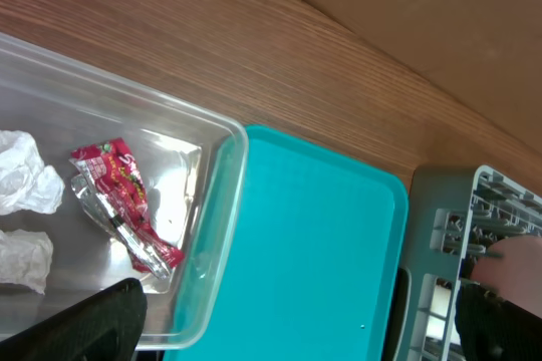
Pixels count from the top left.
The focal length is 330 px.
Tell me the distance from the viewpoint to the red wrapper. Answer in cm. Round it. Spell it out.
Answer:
twenty-eight centimetres
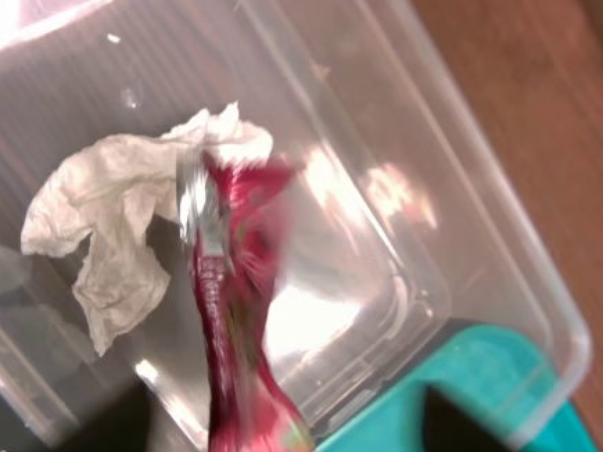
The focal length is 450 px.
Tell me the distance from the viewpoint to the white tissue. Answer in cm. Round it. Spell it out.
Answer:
twenty-one centimetres
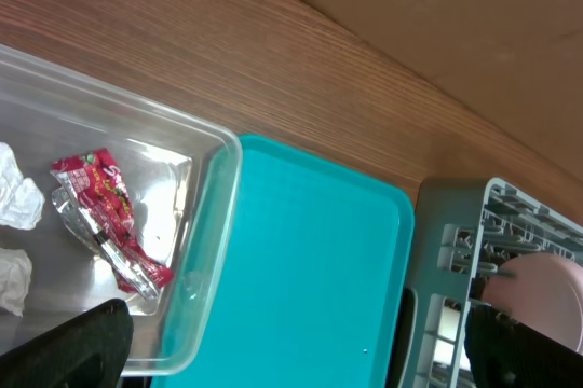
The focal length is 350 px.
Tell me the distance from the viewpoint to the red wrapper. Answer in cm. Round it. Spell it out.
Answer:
twenty-nine centimetres
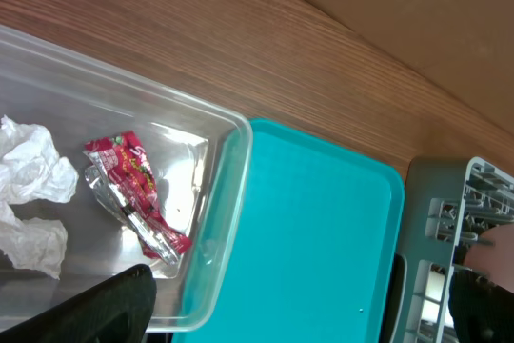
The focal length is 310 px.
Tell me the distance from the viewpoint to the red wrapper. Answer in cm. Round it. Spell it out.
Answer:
twenty-nine centimetres
